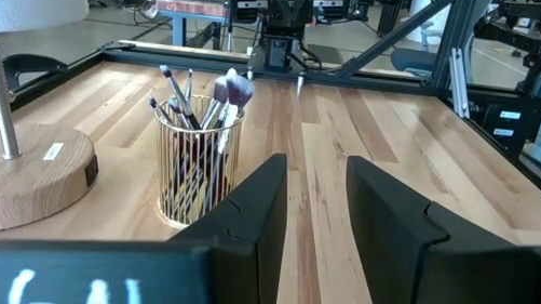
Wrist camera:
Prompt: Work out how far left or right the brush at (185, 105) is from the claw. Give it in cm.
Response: Left 10.4 centimetres

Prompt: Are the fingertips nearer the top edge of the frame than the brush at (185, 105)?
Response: No

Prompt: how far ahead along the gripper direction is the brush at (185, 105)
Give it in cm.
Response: 19.0 centimetres

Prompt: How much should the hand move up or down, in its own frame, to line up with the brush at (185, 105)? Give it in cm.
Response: Down 4.2 centimetres

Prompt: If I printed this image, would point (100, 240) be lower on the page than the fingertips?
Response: Yes

